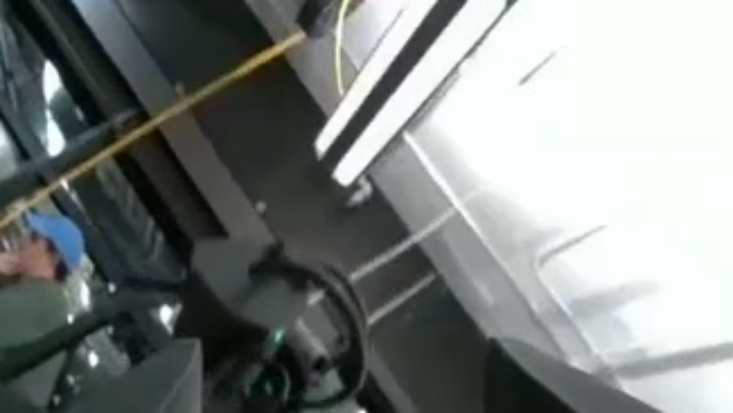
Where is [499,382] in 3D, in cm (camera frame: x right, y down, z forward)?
(1.7, 2.3, 9.7)

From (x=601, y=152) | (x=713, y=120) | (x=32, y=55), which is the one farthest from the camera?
(x=32, y=55)

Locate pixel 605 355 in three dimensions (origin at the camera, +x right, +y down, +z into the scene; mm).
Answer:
(1117, 714, 3644)

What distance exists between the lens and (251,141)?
434.7 centimetres

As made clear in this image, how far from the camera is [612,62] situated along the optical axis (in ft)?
8.450

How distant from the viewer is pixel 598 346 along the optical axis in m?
3.639

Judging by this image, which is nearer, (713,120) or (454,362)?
(713,120)

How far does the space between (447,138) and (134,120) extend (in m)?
1.829

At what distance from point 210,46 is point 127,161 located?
86.3 centimetres

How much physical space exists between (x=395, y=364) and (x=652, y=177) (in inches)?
82.07

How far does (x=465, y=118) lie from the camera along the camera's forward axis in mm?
3268

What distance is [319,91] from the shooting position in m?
4.416

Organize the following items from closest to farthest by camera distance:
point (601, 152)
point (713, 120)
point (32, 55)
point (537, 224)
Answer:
point (713, 120) → point (601, 152) → point (537, 224) → point (32, 55)

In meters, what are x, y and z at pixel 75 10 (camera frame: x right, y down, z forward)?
(-1.672, -1.132, 4.044)

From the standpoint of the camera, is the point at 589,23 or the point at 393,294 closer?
the point at 589,23

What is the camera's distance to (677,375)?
131.71 inches

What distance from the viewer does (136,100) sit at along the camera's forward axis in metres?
4.107

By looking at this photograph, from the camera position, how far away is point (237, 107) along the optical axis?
14.211ft

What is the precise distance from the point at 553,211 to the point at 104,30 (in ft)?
8.600

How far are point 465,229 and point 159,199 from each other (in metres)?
1.705

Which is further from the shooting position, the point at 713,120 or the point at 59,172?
the point at 59,172

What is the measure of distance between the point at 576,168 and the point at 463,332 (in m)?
1.799

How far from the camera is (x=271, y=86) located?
14.540 ft
